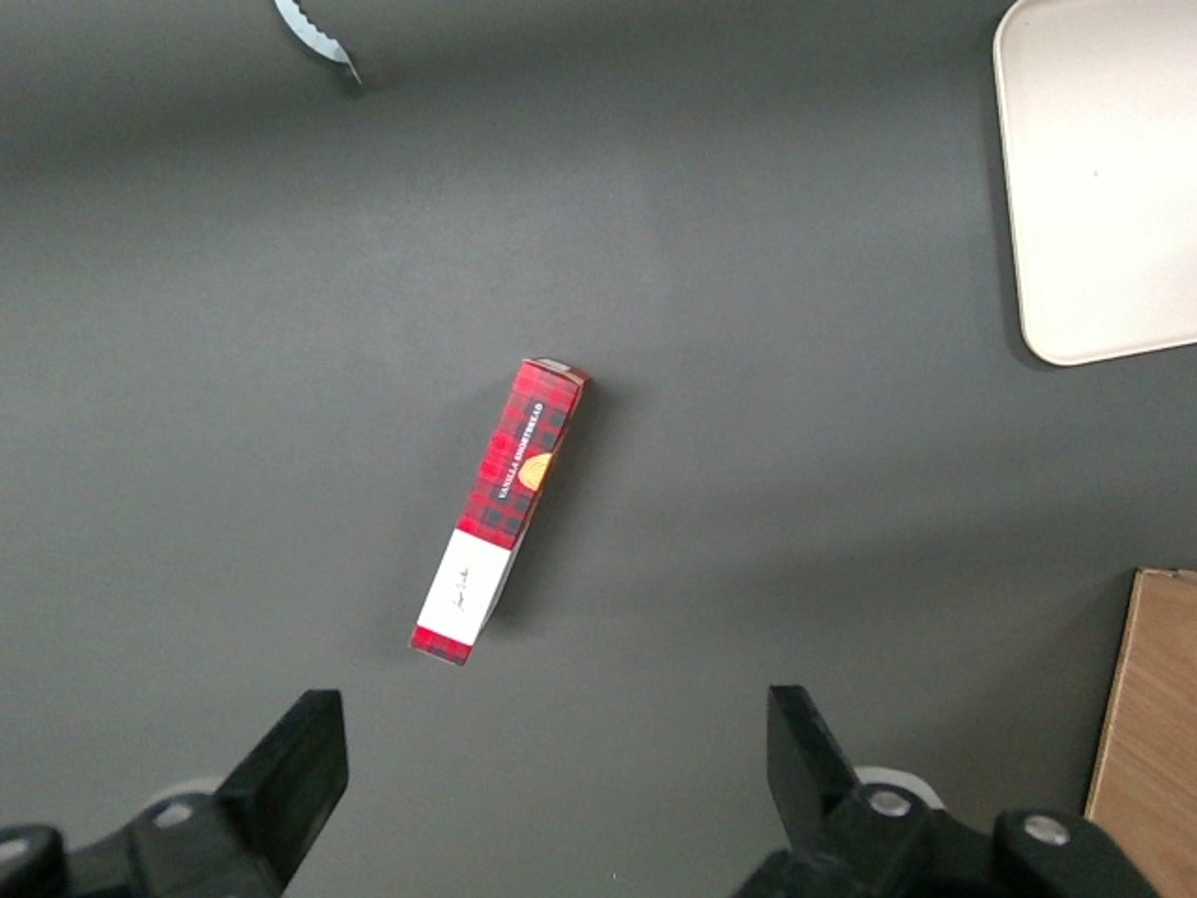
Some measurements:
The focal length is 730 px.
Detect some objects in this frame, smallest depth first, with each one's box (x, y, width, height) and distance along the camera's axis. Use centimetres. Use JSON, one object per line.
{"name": "red plaid box", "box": [411, 359, 178, 305], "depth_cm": 48.9}
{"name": "white tray", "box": [995, 0, 202, 365], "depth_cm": 52.2}

